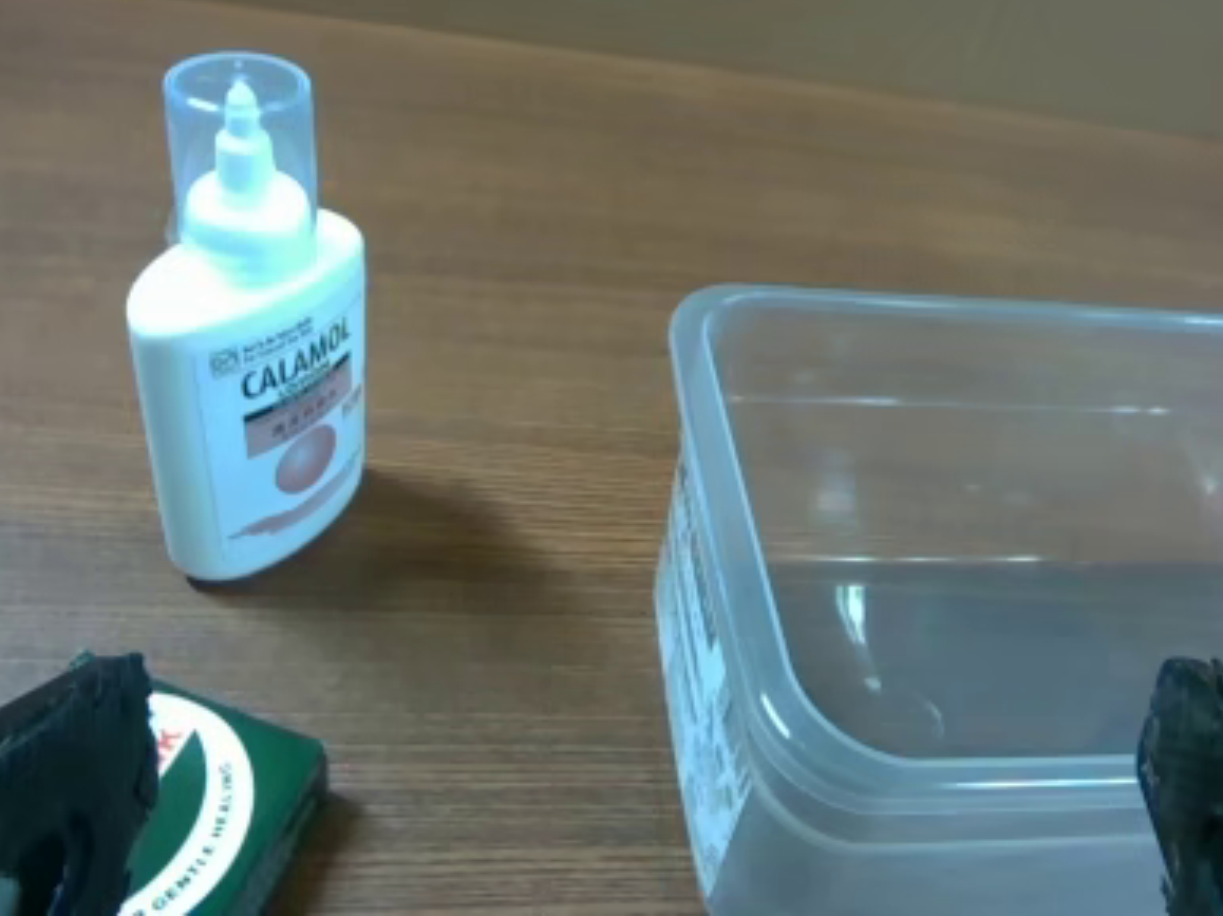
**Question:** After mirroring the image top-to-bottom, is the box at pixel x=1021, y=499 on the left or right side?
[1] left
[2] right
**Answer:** 2

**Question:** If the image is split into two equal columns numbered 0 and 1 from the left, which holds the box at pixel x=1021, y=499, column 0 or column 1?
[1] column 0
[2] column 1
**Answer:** 2

